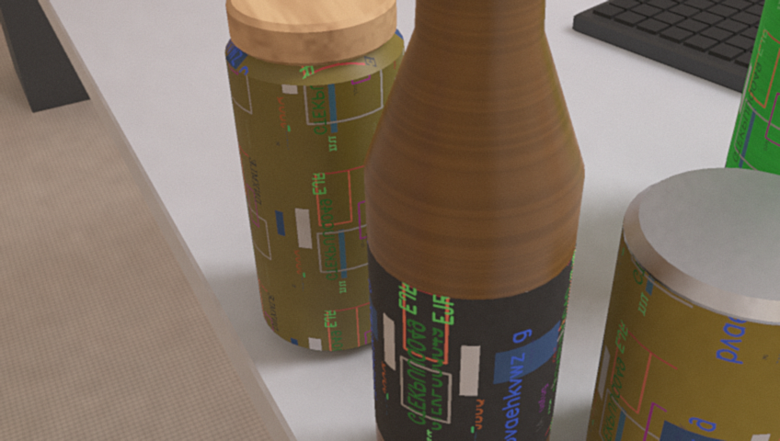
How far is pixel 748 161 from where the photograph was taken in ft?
1.257

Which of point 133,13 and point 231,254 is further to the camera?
point 133,13

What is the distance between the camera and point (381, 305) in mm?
245

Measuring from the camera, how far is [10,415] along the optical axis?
1409 millimetres

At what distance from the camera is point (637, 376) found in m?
0.266

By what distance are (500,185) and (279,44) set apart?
0.112 m

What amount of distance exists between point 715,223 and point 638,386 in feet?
0.181

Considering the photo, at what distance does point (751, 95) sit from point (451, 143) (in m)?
0.225

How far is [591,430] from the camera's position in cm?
30.9

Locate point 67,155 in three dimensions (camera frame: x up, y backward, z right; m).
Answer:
(0.156, -2.068, -0.776)

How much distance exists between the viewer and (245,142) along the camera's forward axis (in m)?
0.319

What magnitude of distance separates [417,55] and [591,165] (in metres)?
0.299

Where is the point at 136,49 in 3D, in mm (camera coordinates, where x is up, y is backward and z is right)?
(125, -626, -185)

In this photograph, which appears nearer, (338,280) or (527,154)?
(527,154)

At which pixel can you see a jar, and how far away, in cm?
(310,154), 30.6 cm

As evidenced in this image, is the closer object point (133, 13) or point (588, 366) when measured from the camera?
point (588, 366)

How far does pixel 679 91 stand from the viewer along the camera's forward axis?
21.90 inches

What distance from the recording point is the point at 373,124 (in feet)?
1.010
